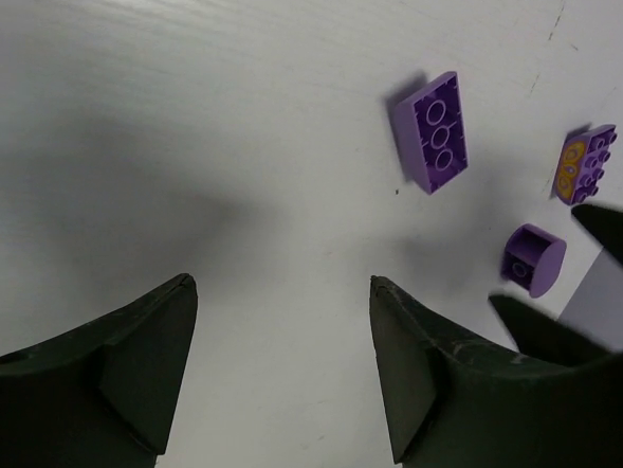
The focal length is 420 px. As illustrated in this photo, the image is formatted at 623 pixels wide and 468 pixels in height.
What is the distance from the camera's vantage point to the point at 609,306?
52.6 cm

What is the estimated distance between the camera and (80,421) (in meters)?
0.070

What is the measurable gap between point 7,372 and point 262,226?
0.569 feet

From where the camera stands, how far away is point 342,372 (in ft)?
1.112

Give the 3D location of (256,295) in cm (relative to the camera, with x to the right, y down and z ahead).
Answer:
(-3.4, 3.8, 25.2)

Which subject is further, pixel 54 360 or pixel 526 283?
pixel 526 283

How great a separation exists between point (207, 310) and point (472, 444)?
0.635ft

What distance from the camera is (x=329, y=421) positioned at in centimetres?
36.7

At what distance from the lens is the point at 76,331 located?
0.090 m

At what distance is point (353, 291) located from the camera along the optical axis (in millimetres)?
296

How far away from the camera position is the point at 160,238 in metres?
0.202

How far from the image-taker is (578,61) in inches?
11.74

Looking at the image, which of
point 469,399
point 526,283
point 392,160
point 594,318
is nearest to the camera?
point 469,399

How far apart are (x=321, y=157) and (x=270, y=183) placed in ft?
0.105

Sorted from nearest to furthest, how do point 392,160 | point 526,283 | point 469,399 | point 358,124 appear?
1. point 469,399
2. point 358,124
3. point 392,160
4. point 526,283

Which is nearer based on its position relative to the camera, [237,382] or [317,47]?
[317,47]

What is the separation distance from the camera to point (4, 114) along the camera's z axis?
147 millimetres

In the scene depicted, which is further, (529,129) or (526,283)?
(526,283)

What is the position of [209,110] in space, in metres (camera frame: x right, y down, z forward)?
(-0.045, -0.055, 0.184)

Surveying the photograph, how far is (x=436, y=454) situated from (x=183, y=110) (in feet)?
0.523

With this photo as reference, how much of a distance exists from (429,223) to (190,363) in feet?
0.618

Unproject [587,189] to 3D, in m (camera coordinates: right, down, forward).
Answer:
(0.233, -0.038, 0.356)

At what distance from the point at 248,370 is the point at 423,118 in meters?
0.194
